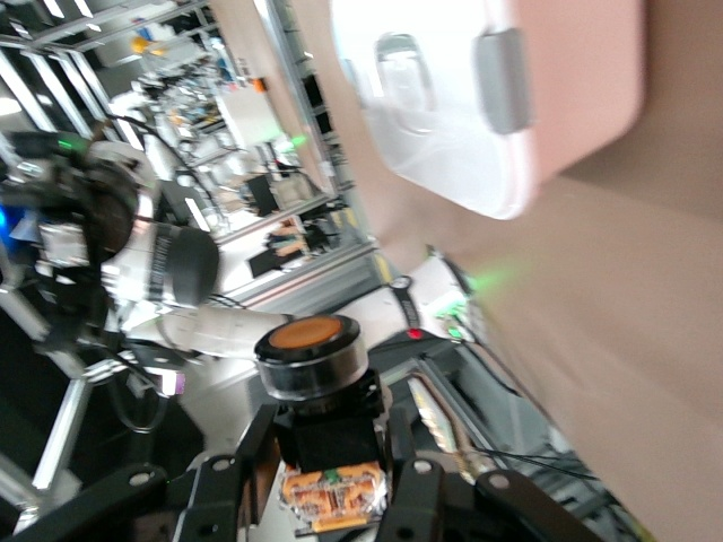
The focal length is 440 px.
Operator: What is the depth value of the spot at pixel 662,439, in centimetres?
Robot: The spot at pixel 662,439 sits about 55.0cm away.
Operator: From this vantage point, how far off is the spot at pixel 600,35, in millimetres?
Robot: 317mm from the camera.
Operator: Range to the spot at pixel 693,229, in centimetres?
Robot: That's 37.8cm.
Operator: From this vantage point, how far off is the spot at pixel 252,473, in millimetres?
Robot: It's about 122mm away.
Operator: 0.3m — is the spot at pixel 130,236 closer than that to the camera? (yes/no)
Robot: No.
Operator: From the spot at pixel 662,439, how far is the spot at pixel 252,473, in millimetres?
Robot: They're about 613mm apart.
